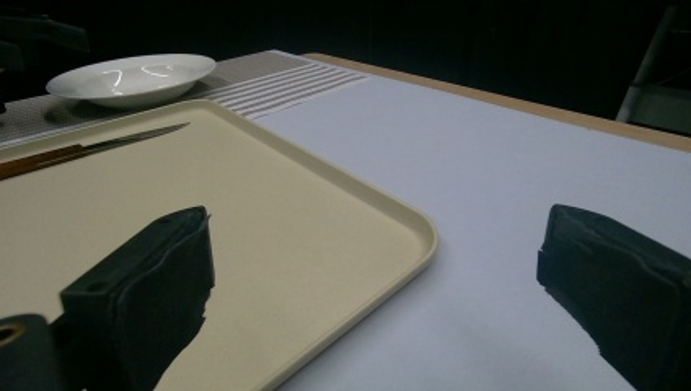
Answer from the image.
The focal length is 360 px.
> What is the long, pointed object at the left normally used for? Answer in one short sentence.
It is a knife, normally used for cutting food.
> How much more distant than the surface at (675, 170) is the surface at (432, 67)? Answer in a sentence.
The front-to-back separation from the surface at (675, 170) back to the surface at (432, 67) is 118.5 centimeters.
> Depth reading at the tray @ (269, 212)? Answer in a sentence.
As far as I can tell, the tray @ (269, 212) is 26.3 centimeters from the camera.
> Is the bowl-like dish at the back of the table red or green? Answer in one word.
White
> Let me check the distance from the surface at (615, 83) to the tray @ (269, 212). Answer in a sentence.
The actual distance between the surface at (615, 83) and the tray @ (269, 212) is close to 158.1 centimeters.
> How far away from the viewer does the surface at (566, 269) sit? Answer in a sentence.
As far as I can tell, the surface at (566, 269) is 7.8 centimeters from the camera.
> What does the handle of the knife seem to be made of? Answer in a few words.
Brown wood, by the look of it.
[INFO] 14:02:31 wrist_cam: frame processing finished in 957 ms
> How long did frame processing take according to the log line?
Frame processing took 957 ms.
